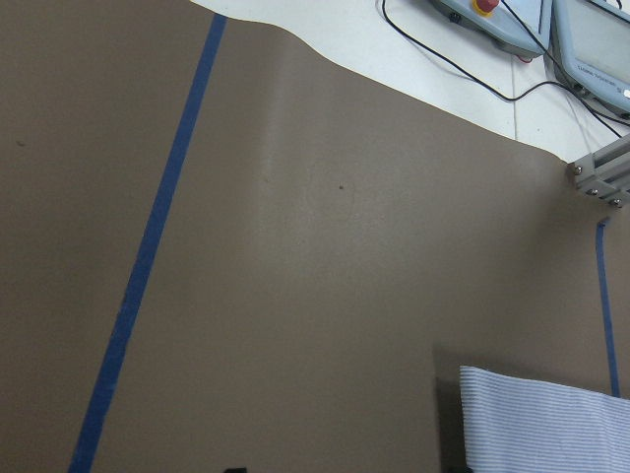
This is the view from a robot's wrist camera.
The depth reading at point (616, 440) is 36.6cm.
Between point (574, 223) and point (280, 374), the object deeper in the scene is point (574, 223).
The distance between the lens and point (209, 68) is 34.1cm.
